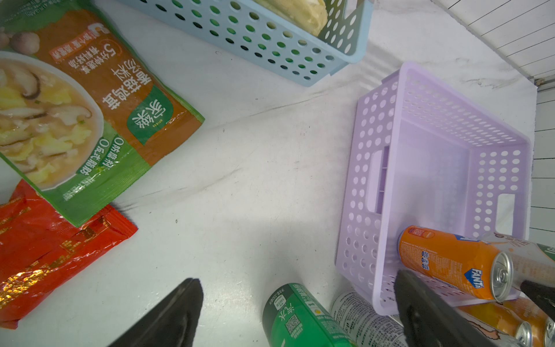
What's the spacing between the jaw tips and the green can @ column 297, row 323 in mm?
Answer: 116 mm
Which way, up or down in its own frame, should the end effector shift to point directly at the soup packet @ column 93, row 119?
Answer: up
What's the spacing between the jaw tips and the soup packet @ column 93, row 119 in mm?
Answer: 188 mm
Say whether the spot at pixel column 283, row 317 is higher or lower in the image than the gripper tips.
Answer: lower
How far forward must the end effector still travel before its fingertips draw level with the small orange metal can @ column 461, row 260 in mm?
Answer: 100 mm
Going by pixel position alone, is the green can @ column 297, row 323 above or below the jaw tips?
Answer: below
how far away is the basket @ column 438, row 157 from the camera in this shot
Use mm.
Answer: 360 mm
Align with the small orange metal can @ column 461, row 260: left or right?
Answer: right
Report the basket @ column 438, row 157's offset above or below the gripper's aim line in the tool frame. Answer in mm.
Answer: down by 48 mm
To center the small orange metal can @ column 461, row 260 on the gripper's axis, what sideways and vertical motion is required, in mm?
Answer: right by 206 mm and down by 101 mm
